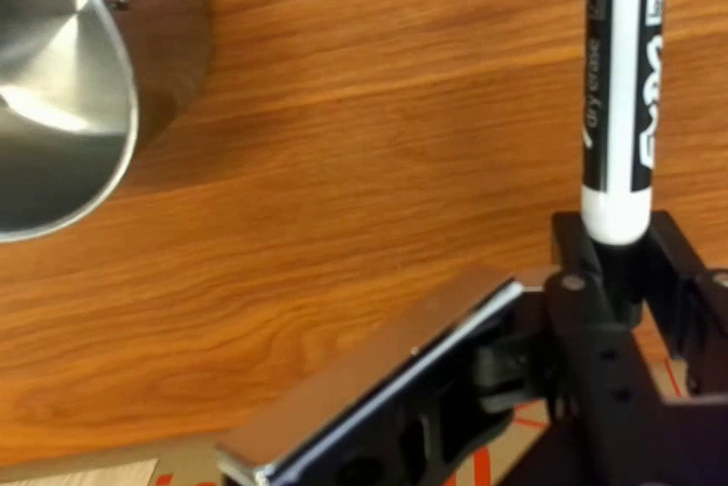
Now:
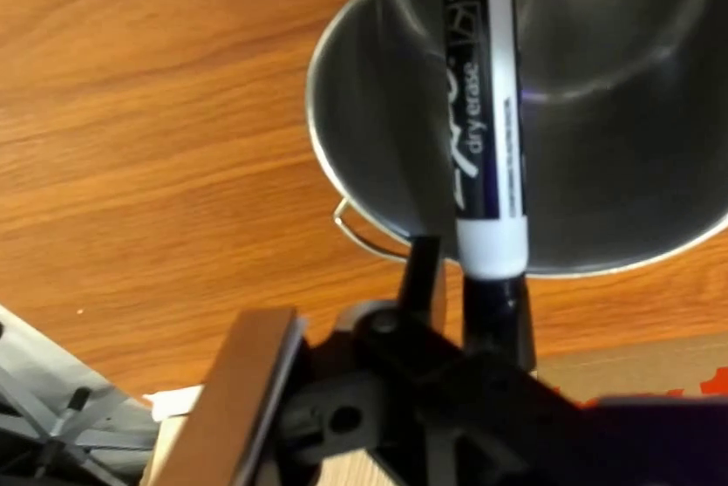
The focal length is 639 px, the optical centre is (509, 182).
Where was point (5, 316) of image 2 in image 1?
out of view
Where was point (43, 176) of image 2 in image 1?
out of view
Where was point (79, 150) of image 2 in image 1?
out of view
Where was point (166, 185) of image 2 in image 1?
out of view
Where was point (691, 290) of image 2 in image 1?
[291, 358]
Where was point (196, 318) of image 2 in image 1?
out of view
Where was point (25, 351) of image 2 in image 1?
out of view
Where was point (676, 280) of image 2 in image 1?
[272, 347]
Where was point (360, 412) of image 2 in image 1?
on the gripper
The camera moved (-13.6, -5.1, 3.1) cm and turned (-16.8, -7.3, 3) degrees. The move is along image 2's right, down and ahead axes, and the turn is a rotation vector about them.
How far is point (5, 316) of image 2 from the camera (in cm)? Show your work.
Match in image 1: out of view, so can't triangulate
Depth by eye: about 169.6 cm
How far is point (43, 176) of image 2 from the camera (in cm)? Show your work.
Match in image 1: out of view, so can't triangulate
Depth by eye: about 24.5 cm
